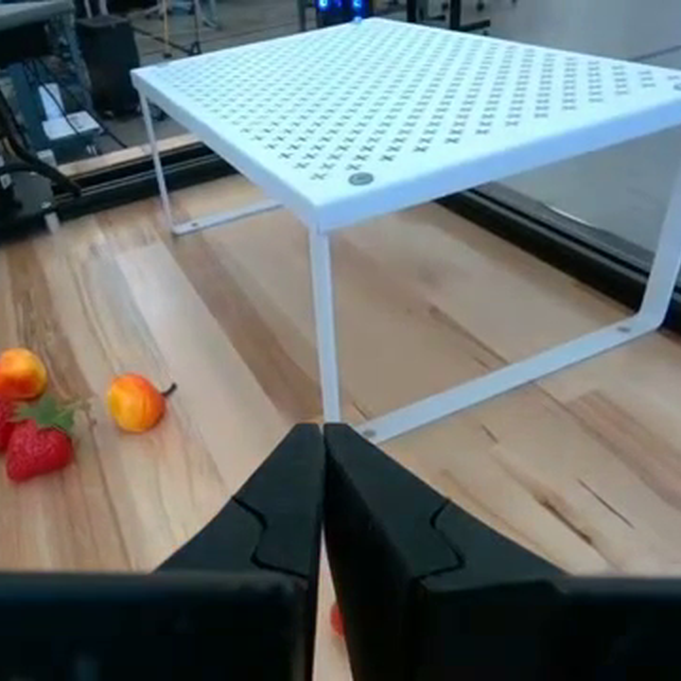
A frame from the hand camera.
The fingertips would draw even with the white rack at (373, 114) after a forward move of 234 millimetres.
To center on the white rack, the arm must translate right.
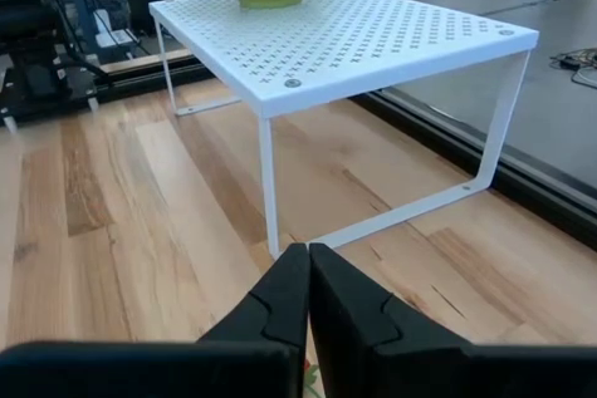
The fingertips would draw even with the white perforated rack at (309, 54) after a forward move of 200 millimetres.
